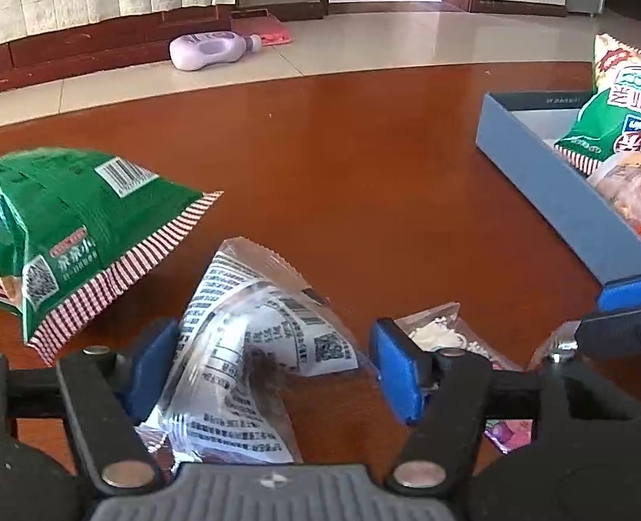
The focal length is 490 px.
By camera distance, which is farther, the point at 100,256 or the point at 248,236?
the point at 248,236

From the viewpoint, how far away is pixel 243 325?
120 mm

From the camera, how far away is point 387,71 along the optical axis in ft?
1.453

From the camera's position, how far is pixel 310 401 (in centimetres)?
18.9

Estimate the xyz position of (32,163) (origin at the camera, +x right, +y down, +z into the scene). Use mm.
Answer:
(-116, -37, 173)

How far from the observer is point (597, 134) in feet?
0.966

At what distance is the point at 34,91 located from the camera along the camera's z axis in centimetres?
145.0

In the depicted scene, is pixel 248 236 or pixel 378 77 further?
pixel 378 77

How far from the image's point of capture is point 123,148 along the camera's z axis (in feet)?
1.058

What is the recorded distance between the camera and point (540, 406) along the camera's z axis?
3.22 inches

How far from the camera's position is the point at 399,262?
0.250 metres

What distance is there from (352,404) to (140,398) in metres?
0.105

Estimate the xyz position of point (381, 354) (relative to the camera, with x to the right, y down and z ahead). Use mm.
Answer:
(17, 26, 133)

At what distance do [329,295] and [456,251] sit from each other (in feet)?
0.249

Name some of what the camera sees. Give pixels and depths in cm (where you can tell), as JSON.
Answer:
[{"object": "table", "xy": [342, 168], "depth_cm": 31.2}, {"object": "clear printed packet", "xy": [257, 360]}, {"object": "green bag", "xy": [51, 234], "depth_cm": 15.4}]

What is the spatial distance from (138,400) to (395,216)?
202 millimetres

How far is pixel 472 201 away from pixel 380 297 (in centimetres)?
10.3

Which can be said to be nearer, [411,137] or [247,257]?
[247,257]
